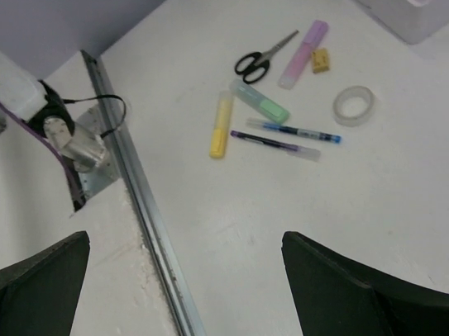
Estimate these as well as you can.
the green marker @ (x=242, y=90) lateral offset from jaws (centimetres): right by 9.3
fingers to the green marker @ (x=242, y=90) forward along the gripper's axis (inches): 15.3
